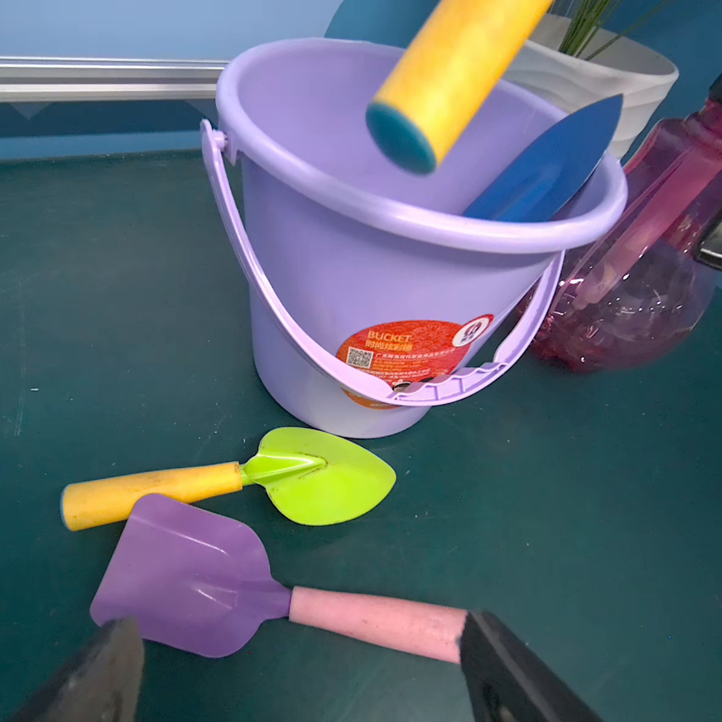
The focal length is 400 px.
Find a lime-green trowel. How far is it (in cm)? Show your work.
Position in the image: (323, 479)
Endpoints: (91, 480), (395, 474)
Size in the image = sqrt((395 - 91)^2 + (480 - 474)^2) = 304 px
Real size ≈ 18.5 cm
Depth = focal length * real size / size in the image = 400 * 18.5 / 304 = 24.3 cm
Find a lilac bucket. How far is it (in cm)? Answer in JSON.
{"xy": [388, 281], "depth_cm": 16.9}
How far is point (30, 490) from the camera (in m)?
0.242
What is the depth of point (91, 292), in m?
0.338
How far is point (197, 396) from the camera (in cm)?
29.4
